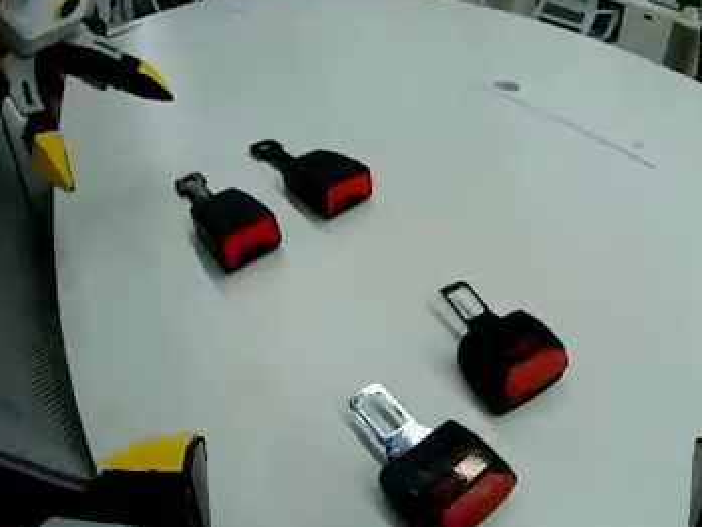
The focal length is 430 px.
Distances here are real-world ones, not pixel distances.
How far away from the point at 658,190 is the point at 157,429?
0.50m

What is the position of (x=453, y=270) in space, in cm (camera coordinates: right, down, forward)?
(7.2, 0.5, 29.6)

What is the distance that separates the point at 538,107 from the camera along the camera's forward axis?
0.53m

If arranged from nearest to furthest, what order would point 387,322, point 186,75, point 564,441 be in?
point 564,441, point 387,322, point 186,75

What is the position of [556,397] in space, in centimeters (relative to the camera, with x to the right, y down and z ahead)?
(11.4, 7.7, 21.5)

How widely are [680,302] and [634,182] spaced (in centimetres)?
18.5

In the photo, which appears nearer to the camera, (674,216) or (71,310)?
(71,310)

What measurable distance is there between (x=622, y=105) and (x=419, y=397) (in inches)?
24.33

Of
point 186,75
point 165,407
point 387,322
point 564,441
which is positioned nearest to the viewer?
point 564,441

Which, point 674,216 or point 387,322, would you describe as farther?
point 674,216

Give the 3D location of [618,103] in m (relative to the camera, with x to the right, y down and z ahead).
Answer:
(0.426, -0.269, 0.564)

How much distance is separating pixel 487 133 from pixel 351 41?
434 millimetres

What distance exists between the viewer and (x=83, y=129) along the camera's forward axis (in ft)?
1.78

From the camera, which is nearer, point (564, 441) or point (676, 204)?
point (564, 441)

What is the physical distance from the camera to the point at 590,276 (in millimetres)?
283

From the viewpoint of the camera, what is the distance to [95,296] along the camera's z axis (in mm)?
292

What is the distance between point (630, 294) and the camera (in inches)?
10.49

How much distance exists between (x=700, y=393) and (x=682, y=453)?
51 millimetres

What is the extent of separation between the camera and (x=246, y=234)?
299mm

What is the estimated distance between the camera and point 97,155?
46.7cm

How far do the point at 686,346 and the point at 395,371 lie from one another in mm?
206

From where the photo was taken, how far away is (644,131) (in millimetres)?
487

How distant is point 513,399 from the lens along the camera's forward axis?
20.6cm
